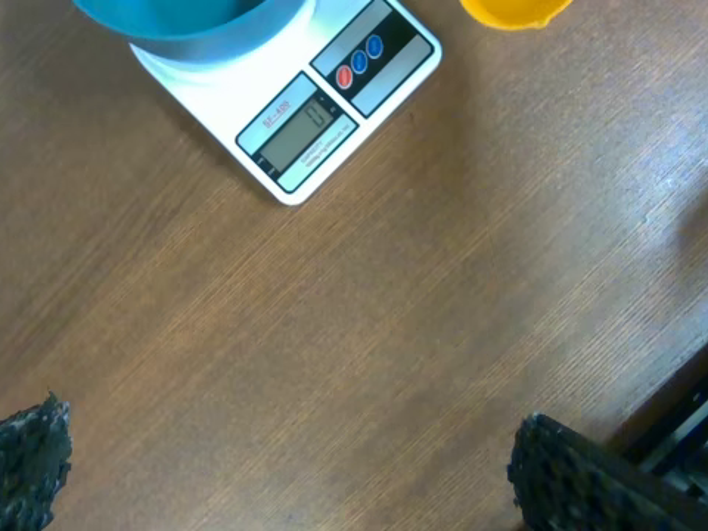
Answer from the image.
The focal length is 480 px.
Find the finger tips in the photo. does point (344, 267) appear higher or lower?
Point (344, 267) is higher in the photo.

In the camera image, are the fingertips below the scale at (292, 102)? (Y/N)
Y.

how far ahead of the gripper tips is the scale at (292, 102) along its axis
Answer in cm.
It's 27.4 centimeters.

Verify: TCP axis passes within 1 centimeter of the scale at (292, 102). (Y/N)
N

